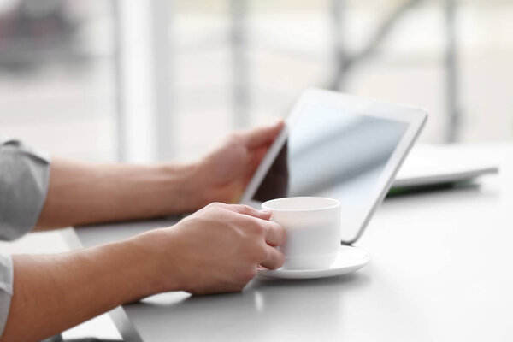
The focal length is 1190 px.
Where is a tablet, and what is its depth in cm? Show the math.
Pixel: (338, 155)
Edge pixels: (242, 196), (425, 120)
Size in pixels = √((425 - 242)² + (196 - 120)²) = 198 px
Physical size ≈ 22.8 cm
Depth = focal length × physical size / size in pixels = 1190 × 22.8 / 198 = 137.0 cm
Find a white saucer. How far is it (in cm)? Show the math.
Pixel: (335, 268)
Edge pixels: (258, 274), (369, 257)
Size in pixels = √((369 - 258)² + (274 - 257)²) = 112 px
Physical size ≈ 11.1 cm
Depth = focal length × physical size / size in pixels = 1190 × 11.1 / 112 = 117.9 cm
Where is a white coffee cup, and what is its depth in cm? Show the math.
Pixel: (308, 230)
Edge pixels: (292, 197), (324, 268)
Size in pixels = √((324 - 292)² + (268 - 197)²) = 78 px
Physical size ≈ 7.5 cm
Depth = focal length × physical size / size in pixels = 1190 × 7.5 / 78 = 114.4 cm
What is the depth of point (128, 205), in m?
1.489
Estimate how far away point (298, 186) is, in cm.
140.4
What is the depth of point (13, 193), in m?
1.452
